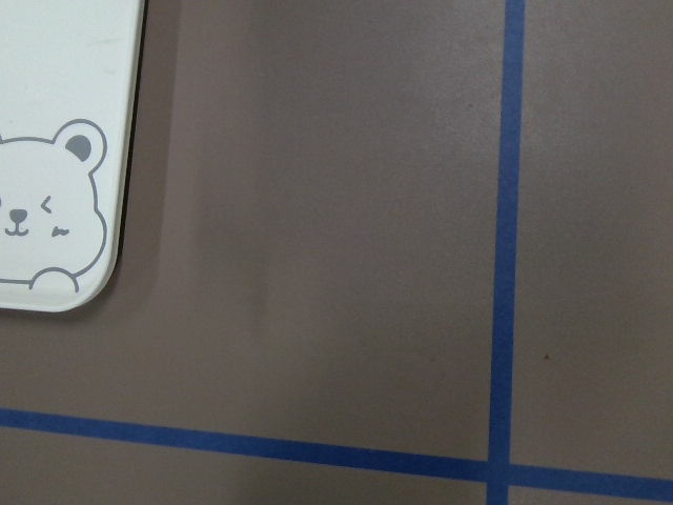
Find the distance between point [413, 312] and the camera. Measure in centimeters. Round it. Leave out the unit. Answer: 25
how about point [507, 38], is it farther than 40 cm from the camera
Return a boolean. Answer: false
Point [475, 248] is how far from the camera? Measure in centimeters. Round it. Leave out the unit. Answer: 25
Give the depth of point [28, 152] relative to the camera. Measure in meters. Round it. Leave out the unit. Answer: 0.29
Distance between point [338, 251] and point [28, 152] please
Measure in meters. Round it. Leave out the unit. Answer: 0.20
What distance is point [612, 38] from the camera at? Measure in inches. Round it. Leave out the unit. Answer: 10
